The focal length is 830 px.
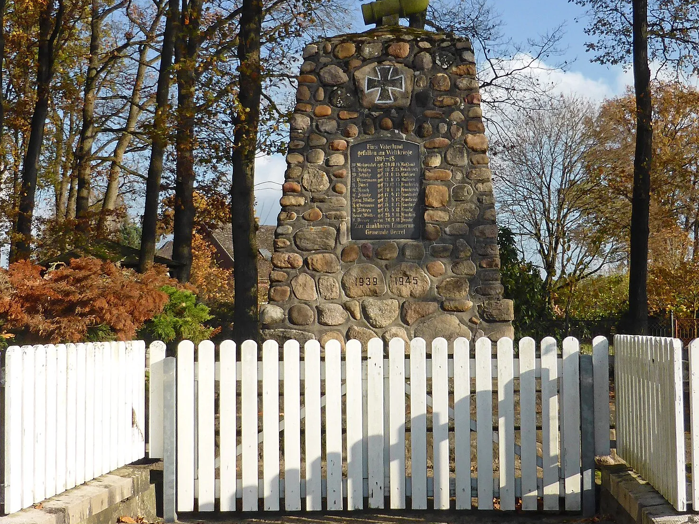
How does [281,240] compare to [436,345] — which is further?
[281,240]

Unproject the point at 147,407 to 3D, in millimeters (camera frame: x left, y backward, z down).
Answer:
(1658, -6937, 1196)

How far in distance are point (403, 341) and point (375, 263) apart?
2.83 m

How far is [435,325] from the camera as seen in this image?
751 cm

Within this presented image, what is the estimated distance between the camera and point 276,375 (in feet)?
16.4

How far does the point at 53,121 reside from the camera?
24.1 m

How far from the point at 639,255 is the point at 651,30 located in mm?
4347

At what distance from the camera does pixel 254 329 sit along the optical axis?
13.0 meters

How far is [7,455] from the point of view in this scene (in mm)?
3889

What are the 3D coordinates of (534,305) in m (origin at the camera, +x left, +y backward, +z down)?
(-3.26, -14.55, 0.76)

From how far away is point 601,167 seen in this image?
21.9m

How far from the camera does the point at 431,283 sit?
24.8ft

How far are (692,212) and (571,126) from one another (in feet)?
31.6

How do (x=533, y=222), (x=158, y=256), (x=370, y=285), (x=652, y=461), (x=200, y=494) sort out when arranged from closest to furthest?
(x=652, y=461) < (x=200, y=494) < (x=370, y=285) < (x=158, y=256) < (x=533, y=222)

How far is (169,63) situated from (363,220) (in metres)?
10.2

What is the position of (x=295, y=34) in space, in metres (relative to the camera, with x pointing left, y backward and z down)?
(1.00, -15.79, -4.28)

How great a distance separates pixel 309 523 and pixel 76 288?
5.74 m

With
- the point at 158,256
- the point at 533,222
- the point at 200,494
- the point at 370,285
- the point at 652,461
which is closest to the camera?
the point at 652,461

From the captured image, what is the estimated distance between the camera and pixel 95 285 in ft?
31.8

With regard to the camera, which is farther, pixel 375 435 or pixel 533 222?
pixel 533 222

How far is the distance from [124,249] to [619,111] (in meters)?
17.1

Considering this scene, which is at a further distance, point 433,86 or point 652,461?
point 433,86

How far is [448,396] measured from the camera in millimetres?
4929
